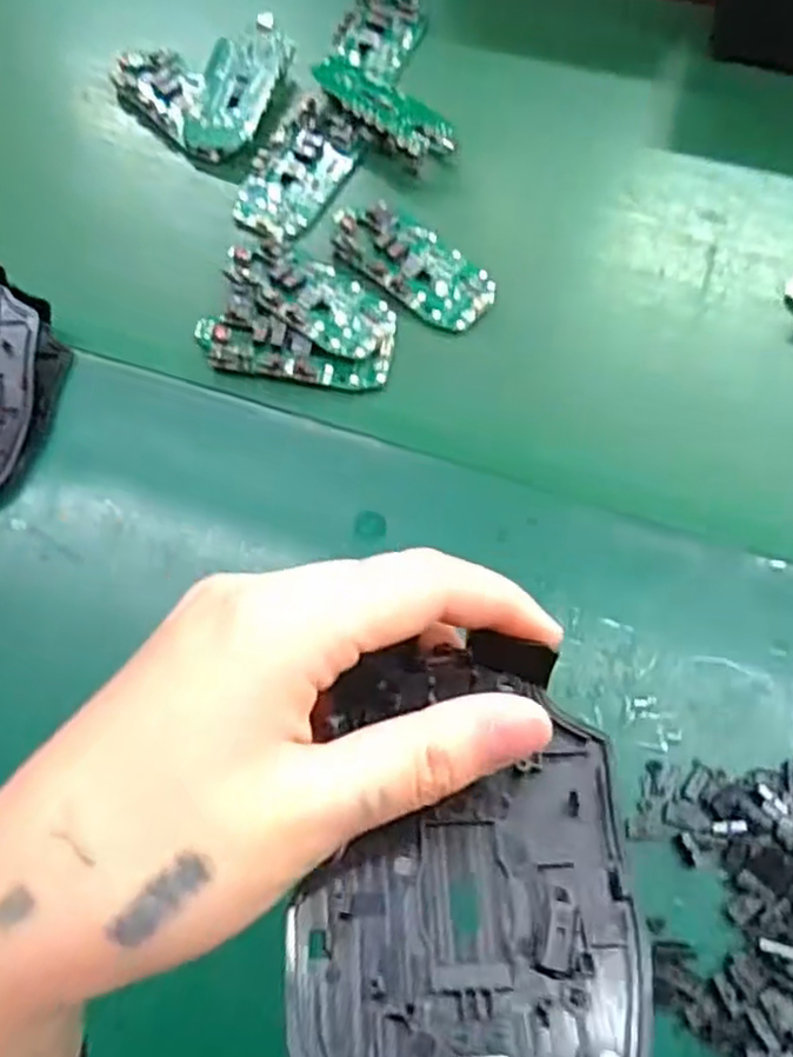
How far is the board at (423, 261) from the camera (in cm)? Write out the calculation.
Opposite edges: (339, 211), (483, 316)
Actual size ≈ 9.6 cm
Apparent size = √((483 - 339)² + (316 - 211)²) = 178 px
Focal length ≈ 820 px
Distance = focal length · actual size / apparent size = 820 · 9.6 / 178 = 44.2 cm
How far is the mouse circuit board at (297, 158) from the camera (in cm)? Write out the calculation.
Opposite edges: (341, 112), (252, 233)
Actual size ≈ 8.4 cm
Apparent size = √((341 - 252)² + (233 - 112)²) = 150 px
Distance = focal length · actual size / apparent size = 820 · 8.4 / 150 = 45.9 cm
